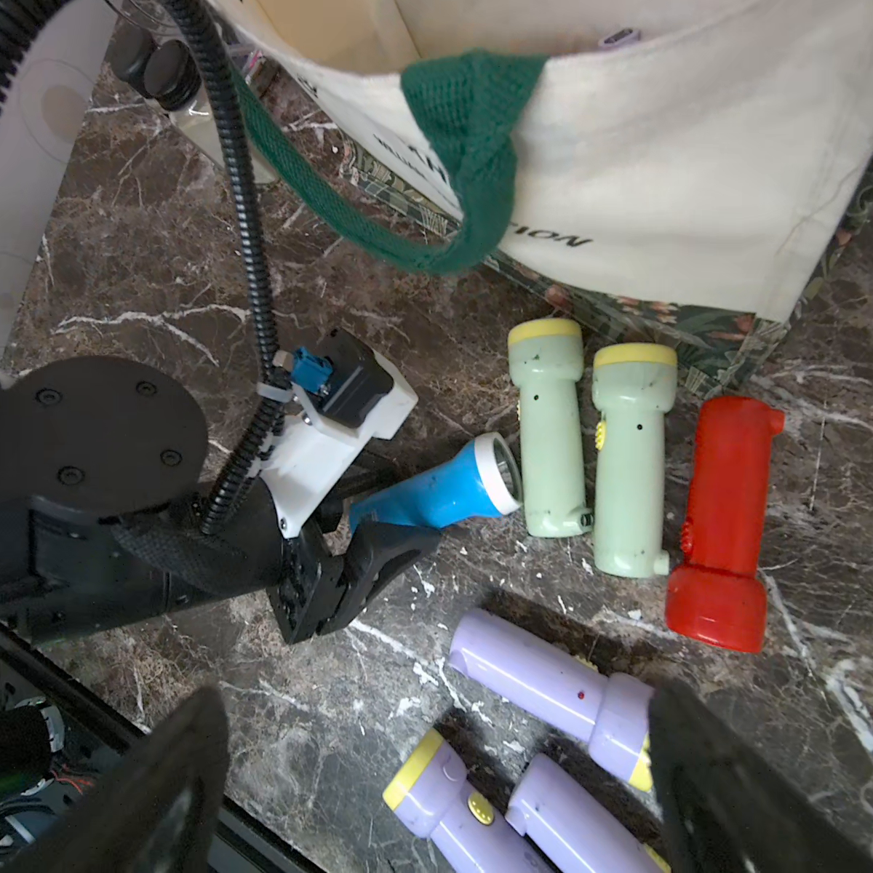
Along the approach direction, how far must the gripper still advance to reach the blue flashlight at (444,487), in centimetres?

19.4 centimetres.

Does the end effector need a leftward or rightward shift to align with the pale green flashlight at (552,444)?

Right.

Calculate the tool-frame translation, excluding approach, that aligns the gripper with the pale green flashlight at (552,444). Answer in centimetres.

6.6 centimetres to the right, 4.6 centimetres down.

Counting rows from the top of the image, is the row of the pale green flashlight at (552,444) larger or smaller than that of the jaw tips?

Smaller.

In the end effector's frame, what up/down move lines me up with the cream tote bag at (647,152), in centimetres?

9.2 centimetres up.

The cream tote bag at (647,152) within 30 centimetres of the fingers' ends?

Yep.

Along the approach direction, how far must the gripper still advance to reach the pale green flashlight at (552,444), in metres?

0.192 metres.

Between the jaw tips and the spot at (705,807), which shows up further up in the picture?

The jaw tips.

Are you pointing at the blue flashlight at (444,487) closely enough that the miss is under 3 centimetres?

Nope.

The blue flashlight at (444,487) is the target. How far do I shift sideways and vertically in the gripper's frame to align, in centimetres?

0.2 centimetres to the right, 7.5 centimetres down.

